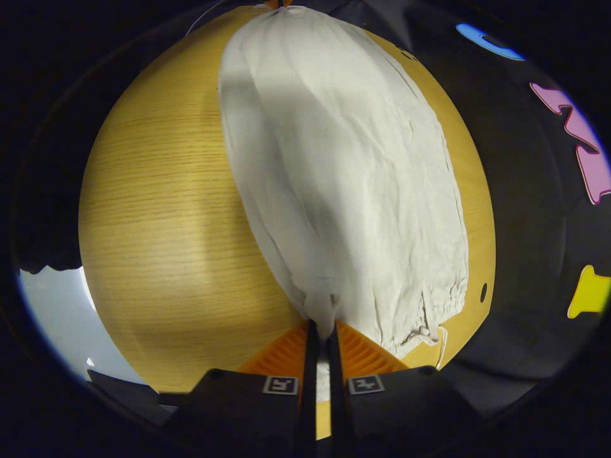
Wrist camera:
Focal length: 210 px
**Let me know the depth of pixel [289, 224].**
approx. 123 mm

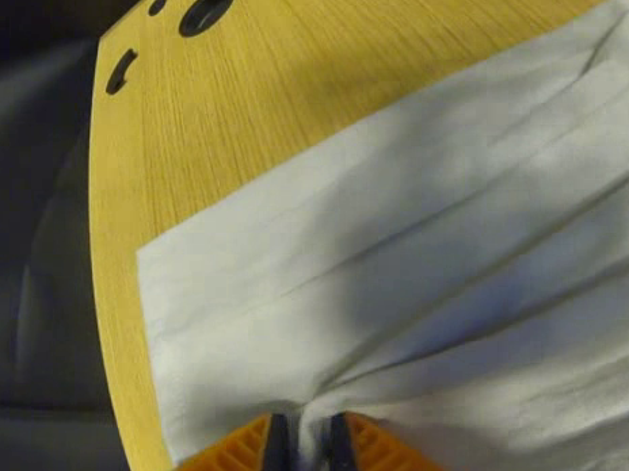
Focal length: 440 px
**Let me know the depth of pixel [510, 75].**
approx. 135 mm

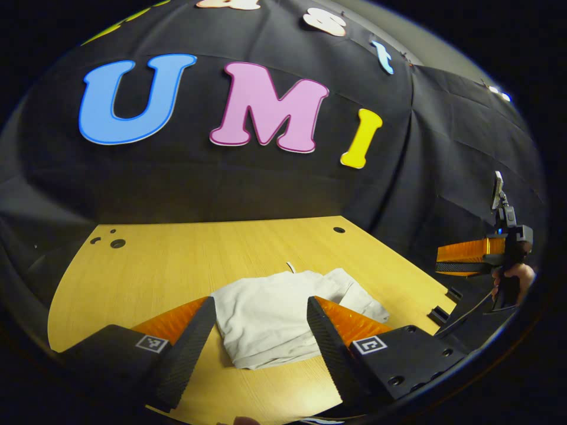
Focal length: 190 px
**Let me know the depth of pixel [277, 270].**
approx. 455 mm

